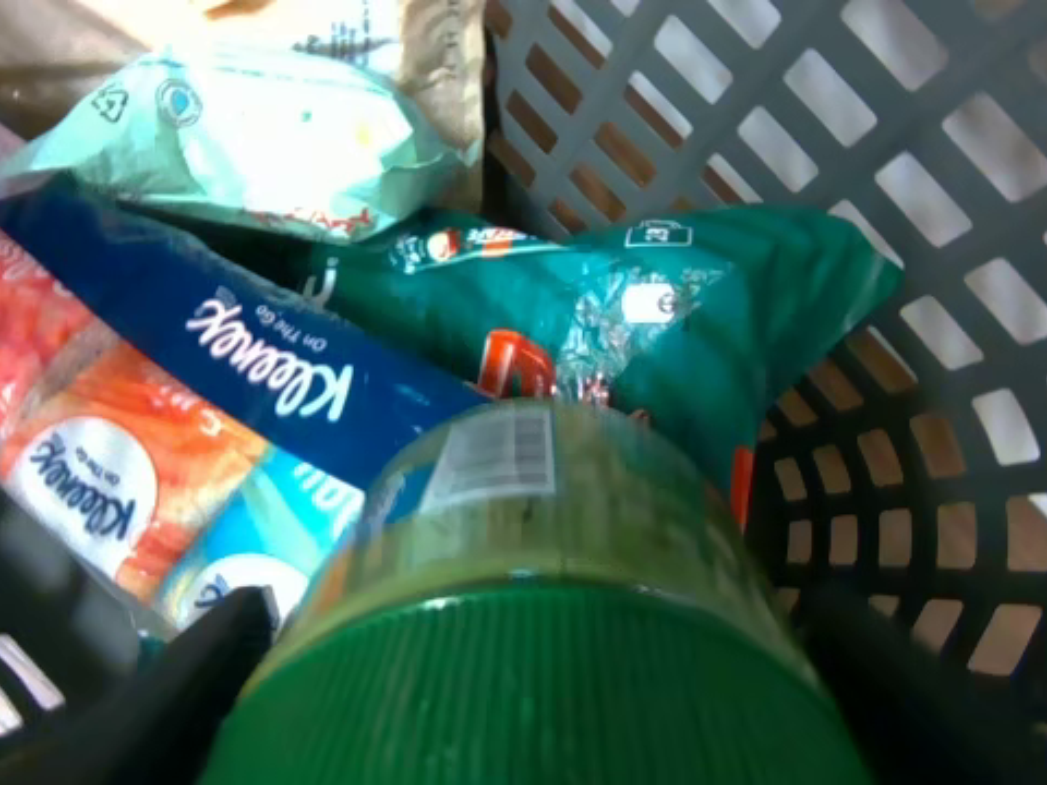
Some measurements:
Q: Please, the length of the green coffee packet @ column 273, row 140 (m)? Just the number.
A: 0.11
Q: How much jaw opening does the green coffee packet @ column 273, row 140 require (m)? Just the number.
A: 0.05
